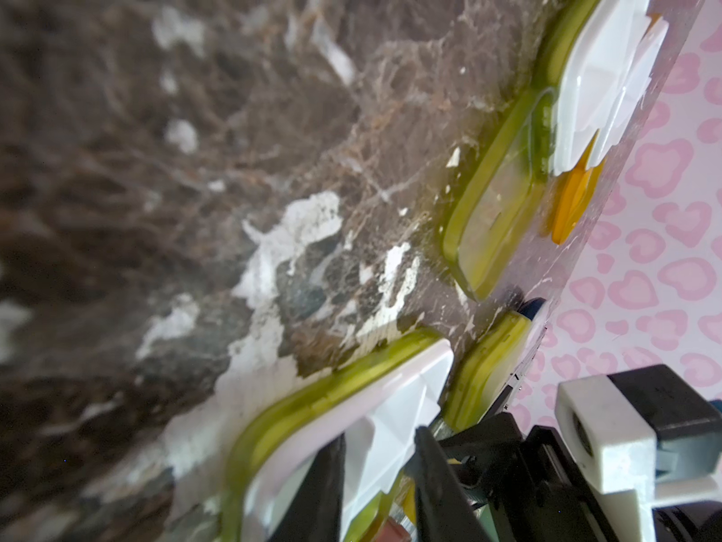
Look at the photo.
(1) How much farther into the scene does pixel column 615, row 74 lie than pixel column 413, row 32 (cm)?
Solution: Roughly 5.6 cm.
(2) How much farther into the scene does pixel column 653, row 421 lie than pixel column 454, row 18 (cm)?
Solution: Roughly 3.3 cm.
(3) How much farther into the scene does pixel column 659, row 355 lie than pixel column 435, row 100 (cm)?
Solution: Roughly 47.1 cm.
(4) Work out how far pixel column 370, row 406 is from the camera's viewpoint. [cm]
Solution: Roughly 9.1 cm.
